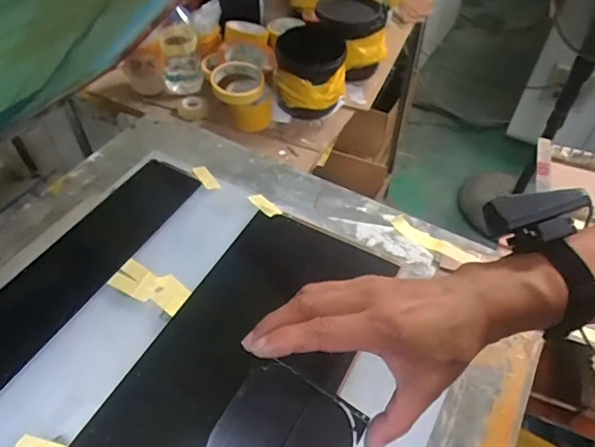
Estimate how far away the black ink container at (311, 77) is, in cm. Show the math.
Endpoints: (310, 23), (310, 119)
Real span ≈ 16.9 cm
Span in pixels = 119 - 23 = 96 px
Focal length ≈ 480 px
Depth = focal length × real span / span in pixels = 480 × 16.9 / 96 = 84.5 cm
